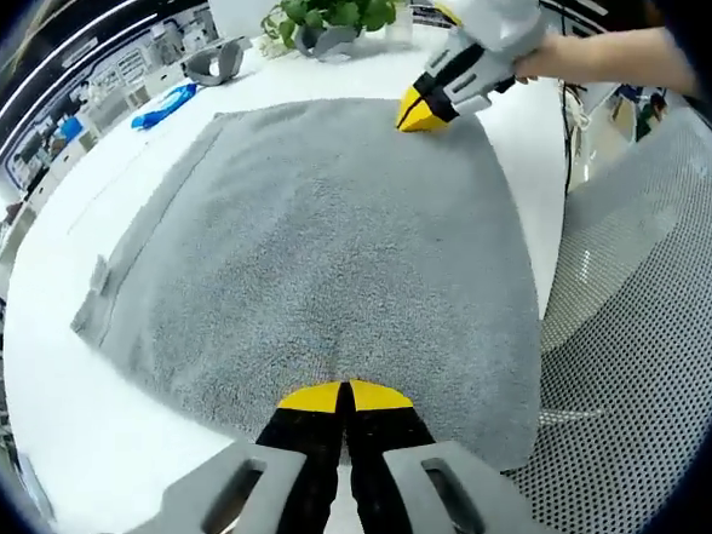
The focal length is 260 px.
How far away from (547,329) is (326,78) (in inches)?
18.08

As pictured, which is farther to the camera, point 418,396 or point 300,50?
point 300,50

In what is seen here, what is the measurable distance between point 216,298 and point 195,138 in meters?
0.28

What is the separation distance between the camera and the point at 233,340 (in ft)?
0.43

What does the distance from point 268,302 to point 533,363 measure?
0.16 m

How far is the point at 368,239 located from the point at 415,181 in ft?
0.23

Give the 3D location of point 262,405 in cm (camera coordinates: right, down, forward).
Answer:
(-4.8, 7.1, 11.2)

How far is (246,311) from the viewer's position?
0.457 feet

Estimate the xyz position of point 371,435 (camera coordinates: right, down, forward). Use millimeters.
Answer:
(5, 53, 68)

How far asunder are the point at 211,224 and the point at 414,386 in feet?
0.59

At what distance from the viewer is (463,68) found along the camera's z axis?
0.16 meters

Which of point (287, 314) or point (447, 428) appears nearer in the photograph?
point (447, 428)

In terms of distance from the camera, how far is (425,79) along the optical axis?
0.610 feet

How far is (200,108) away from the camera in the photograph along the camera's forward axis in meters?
0.35

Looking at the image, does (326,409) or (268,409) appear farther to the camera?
(268,409)

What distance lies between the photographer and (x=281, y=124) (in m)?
0.25

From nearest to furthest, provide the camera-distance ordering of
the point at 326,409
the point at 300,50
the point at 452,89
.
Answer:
the point at 326,409, the point at 452,89, the point at 300,50

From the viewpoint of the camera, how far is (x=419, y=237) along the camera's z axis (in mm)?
158

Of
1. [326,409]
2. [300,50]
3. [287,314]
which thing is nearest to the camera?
[326,409]

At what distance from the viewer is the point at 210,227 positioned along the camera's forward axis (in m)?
0.17

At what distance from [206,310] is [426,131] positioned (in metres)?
0.25

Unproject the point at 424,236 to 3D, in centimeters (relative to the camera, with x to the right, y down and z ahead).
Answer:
(4.4, -1.9, 15.9)

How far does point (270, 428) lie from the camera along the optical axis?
69mm
